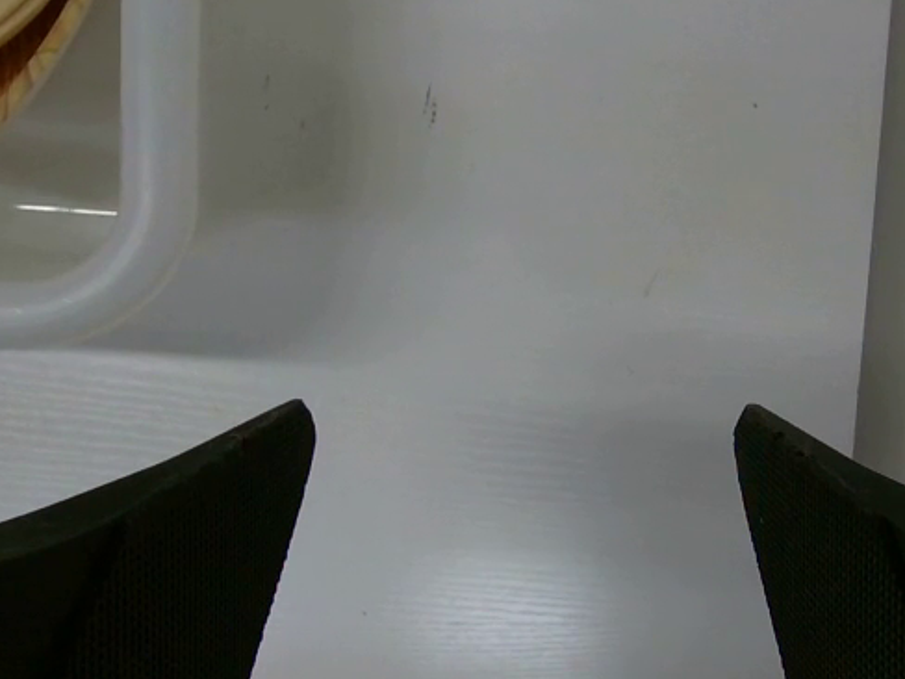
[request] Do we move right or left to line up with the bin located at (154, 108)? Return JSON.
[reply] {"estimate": "left"}
